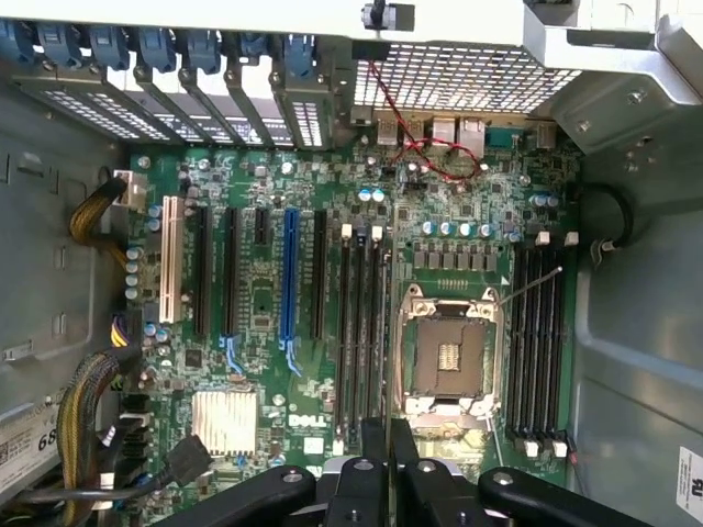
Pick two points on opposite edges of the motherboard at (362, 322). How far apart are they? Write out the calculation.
Real size ≈ 30.7 cm
Edges: (143, 335), (572, 310)
Size in the image = √((572 - 143)² + (335 - 310)²) = 430 px
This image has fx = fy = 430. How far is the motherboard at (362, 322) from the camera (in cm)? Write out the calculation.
Depth = focal length × real size / size in the image = 430 × 30.7 / 430 = 30.7 cm
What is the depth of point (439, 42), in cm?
15.9
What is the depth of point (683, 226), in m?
0.214
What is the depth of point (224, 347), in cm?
30.9
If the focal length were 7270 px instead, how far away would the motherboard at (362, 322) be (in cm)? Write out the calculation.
Depth = focal length × real size / size in the image = 7270 × 30.7 / 430 = 519.0 cm
